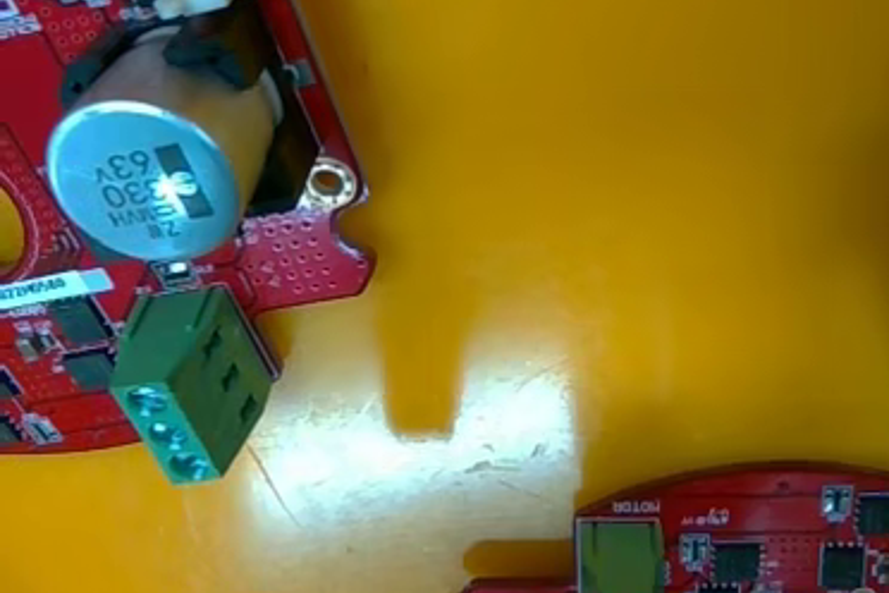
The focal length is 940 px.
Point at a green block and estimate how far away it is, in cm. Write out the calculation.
Location: (192, 381)
Edges: (149, 297), (231, 460)
Apparent size = √((231 - 149)² + (460 - 297)²) = 182 px
Real size ≈ 2.0 cm
Distance = focal length × real size / apparent size = 940 × 2.0 / 182 = 10.3 cm
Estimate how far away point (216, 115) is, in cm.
7.6
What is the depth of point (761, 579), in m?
0.123
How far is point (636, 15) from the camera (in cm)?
9.4
